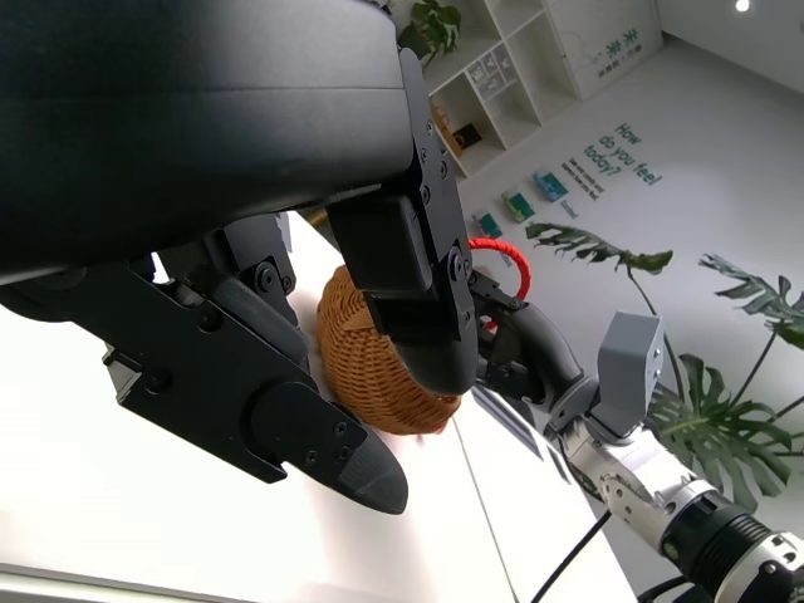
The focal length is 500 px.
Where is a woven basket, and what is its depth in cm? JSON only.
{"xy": [369, 380], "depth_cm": 41.6}
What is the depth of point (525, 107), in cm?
351.1
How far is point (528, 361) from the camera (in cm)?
42.9
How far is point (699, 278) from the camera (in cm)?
251.0
